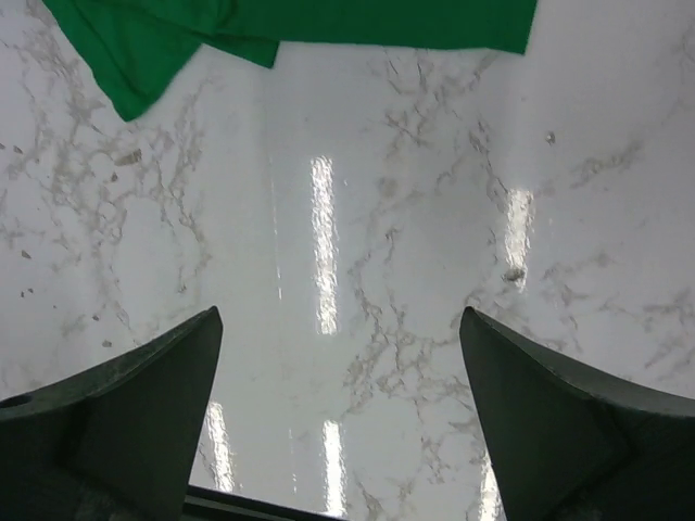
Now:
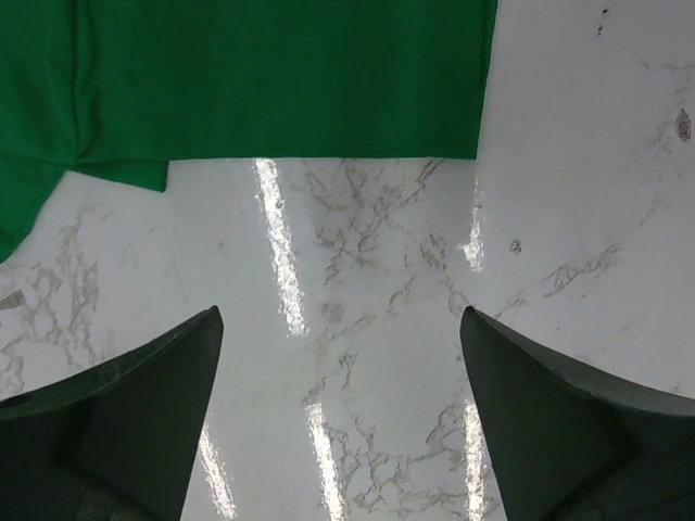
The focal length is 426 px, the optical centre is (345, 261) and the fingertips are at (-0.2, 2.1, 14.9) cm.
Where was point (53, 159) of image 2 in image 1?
[197, 28]
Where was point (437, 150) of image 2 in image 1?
[493, 43]
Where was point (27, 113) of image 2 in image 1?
out of view
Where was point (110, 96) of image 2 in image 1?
out of view
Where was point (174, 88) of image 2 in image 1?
out of view
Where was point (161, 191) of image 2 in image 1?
[269, 68]
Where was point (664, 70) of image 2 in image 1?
out of view
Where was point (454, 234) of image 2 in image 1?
[499, 123]
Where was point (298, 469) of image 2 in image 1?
[333, 343]
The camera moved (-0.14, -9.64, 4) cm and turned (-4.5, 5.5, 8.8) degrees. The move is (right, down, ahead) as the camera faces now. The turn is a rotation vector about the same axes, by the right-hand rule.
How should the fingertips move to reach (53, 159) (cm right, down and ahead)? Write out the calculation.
In image 1: (197, 28)
Lens distortion: small
With the camera's turn undone = (197, 28) rotated by (4.5, -5.5, -8.8) degrees = (101, 2)
Shift in y = 2 - 159 = -157 px
Pixels from centre = 2 - 261 = -259 px
Depth = (focal length * move down - pixels from centre * move ahead) / shift = (426 * (-9.64) - (-259) * 4) / (-157) = (-4106.64 - (-1036)) / (-157) = -3070.64 / (-157) = 19.6 cm
Right of the camera ≈ -13.6 cm
Down from the camera ≈ -4.8 cm
Offset = (right, down, depth) - fingertips = (-13.6, -4.8, 19.6) - (-0.2, 2.1, 14.9) = (-13.4, -6.9, 4.7) cm
Between the fingers? no
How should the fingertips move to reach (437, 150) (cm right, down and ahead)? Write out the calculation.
In image 1: (493, 43)
Lens distortion: small
With the camera's turn undone = (493, 43) rotated by (4.5, -5.5, -8.8) degrees = (416, -13)
Shift in y = -13 - 150 = -163 px
Pixels from centre = -13 - 261 = -274 px
Depth = (focal length * move down - pixels from centre * move ahead) / shift = (426 * (-9.64) - (-274) * 4) / (-163) = (-4106.64 - (-1096)) / (-163) = -3010.64 / (-163) = 18.5 cm
Right of the camera = (x - centre x) * depth / focal length = (437 - 345) * 18.5 / 426 = 4.0 cm
Down from the camera = (y - centre y) * depth / focal length = (150 - 261) * 18.5 / 426 = -4.8 cm
Offset = (right, down, depth) - fingertips = (4.0, -4.8, 18.5) - (-0.2, 2.1, 14.9) = (4.2, -6.9, 3.6) cm
Between the fingers? no
